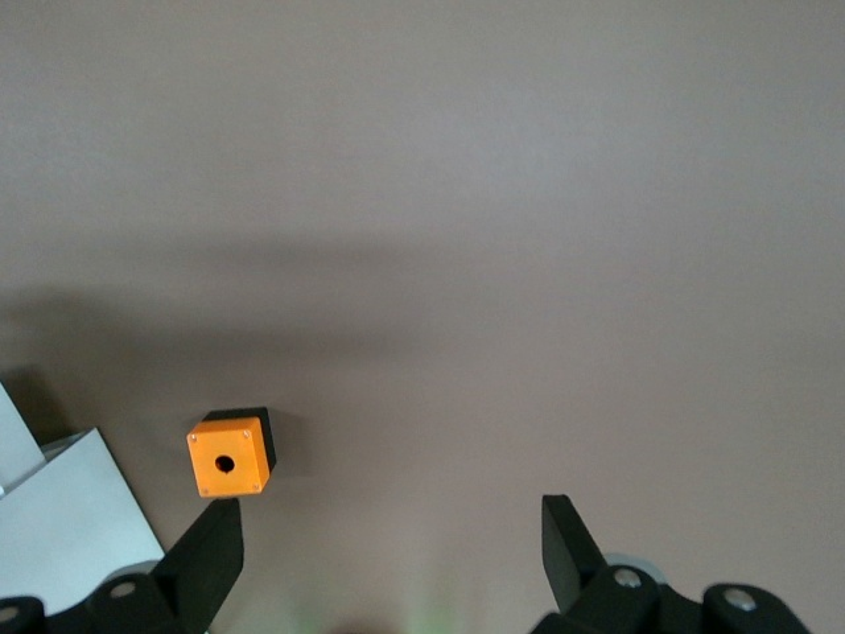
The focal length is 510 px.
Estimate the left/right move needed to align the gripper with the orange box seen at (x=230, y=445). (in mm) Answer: Left 199 mm.
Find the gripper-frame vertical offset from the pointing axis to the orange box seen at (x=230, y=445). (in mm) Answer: Down 124 mm.
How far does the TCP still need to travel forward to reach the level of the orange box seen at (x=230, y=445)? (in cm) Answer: 38.3 cm.
